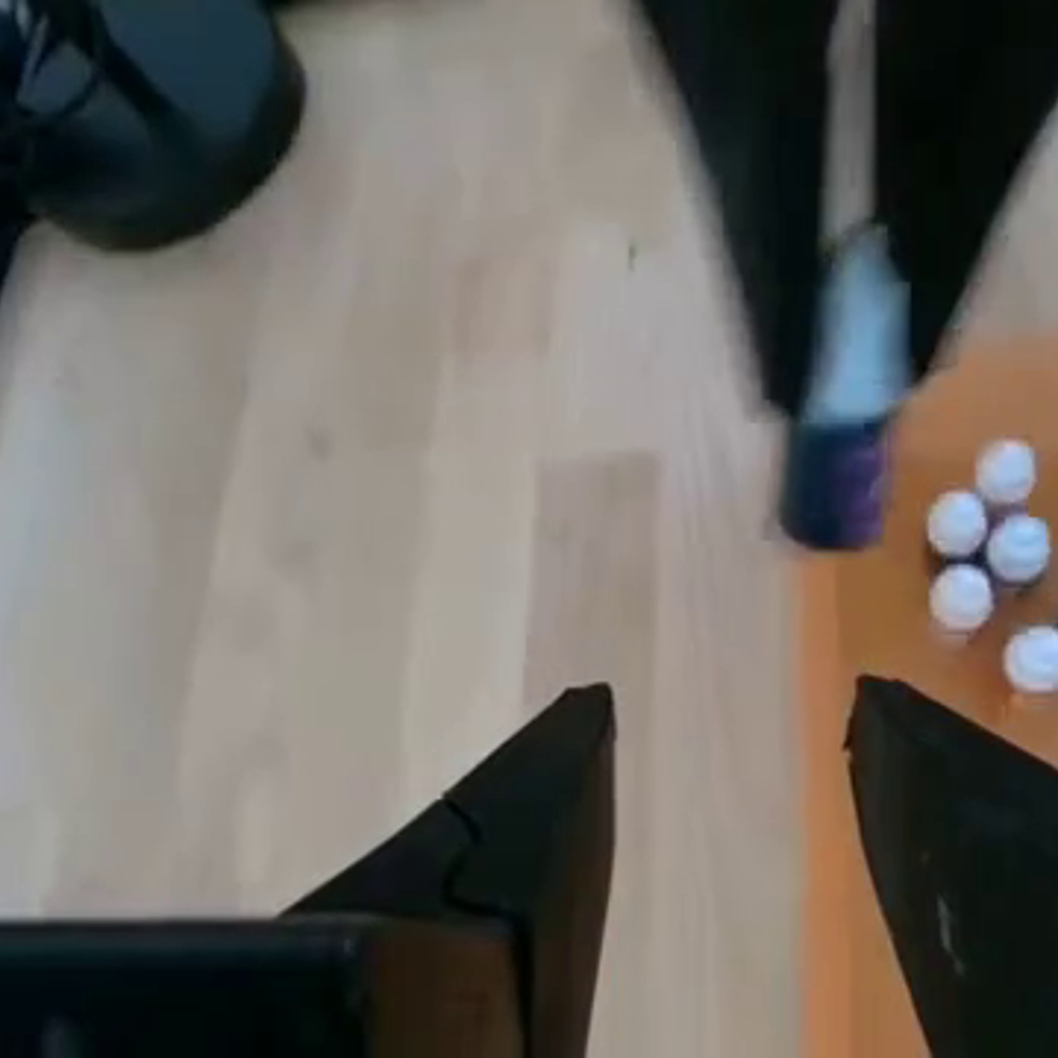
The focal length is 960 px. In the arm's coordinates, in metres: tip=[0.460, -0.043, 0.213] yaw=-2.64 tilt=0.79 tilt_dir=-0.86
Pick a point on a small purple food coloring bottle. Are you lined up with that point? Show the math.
Small purple food coloring bottle: pixel (844, 412)
Going straight down, the gripper lands at: (810, 872)
Error right in the image ≈ 0.019 m
Error up in the image ≈ 0.053 m
Image right, in the arm's axes = (cos(yaw), sin(yaw)) = (cos(-2.64), sin(-2.64)) = (-0.877, -0.481)
Image up, in the arm's axes = (-sin(yaw), cos(yaw)) = (0.481, -0.877)
Move = error right × image right + error up × image up = 0.019 × (-0.877, -0.481) + 0.053 × (0.481, -0.877) = (0.009, -0.056) m
Target = tip + move = (0.460, -0.043) + (0.009, -0.056) = (0.469, -0.099) m
Distance to move = √(0.009² + (-0.056)²) = 0.057 m
Lined up (within 0.02 m)? 0.057 ≥ 0.02, so no
